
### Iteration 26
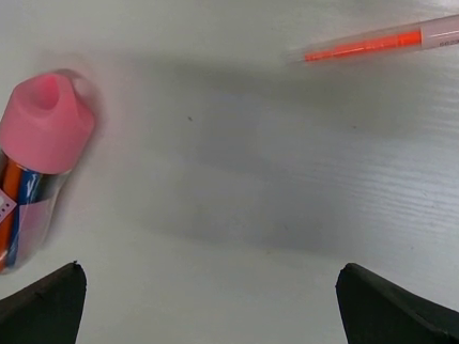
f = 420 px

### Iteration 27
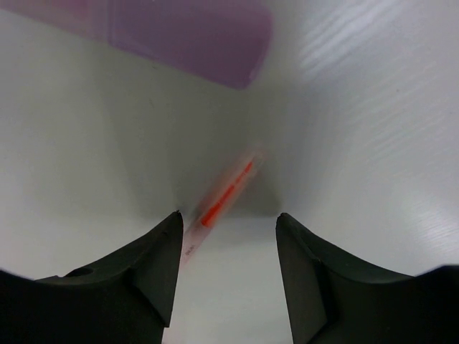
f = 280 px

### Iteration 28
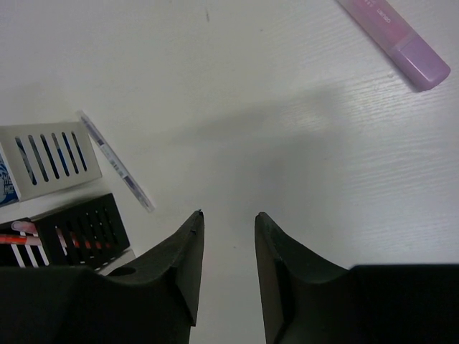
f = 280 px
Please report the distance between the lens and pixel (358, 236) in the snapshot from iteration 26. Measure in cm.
21.4 cm


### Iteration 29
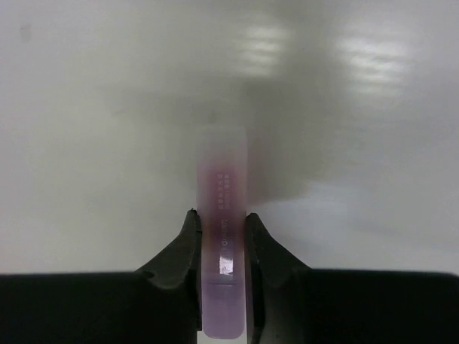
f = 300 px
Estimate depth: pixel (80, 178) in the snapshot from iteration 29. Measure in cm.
17.7 cm

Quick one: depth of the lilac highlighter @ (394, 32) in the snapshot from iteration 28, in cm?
22.1 cm

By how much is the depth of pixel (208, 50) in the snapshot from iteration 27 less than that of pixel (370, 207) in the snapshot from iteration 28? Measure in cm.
18.0 cm

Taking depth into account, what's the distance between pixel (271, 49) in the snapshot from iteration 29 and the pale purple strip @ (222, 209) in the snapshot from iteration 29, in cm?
7.3 cm

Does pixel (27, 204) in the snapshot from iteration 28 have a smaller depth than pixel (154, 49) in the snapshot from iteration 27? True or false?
false

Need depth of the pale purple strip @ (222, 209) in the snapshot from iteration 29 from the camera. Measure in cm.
13.2 cm

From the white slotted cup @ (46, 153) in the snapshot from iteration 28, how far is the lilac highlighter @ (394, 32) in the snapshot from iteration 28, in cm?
34.7 cm

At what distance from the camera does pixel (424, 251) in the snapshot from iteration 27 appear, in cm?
19.0 cm

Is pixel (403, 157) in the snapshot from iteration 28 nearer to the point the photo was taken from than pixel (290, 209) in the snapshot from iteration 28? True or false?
true

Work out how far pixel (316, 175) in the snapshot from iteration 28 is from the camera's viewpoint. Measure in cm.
27.9 cm

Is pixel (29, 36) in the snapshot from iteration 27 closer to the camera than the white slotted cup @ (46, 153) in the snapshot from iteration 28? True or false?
true

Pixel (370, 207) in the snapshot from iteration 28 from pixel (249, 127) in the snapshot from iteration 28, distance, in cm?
14.1 cm

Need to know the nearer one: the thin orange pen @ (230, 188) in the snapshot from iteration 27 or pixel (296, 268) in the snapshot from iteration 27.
pixel (296, 268) in the snapshot from iteration 27

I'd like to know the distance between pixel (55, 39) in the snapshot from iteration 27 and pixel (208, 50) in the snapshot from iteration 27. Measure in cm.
4.7 cm

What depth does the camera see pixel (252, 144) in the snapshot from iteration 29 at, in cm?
14.6 cm

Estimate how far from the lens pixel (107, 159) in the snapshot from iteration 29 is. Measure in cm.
16.7 cm

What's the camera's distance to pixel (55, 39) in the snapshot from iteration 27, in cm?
8.6 cm

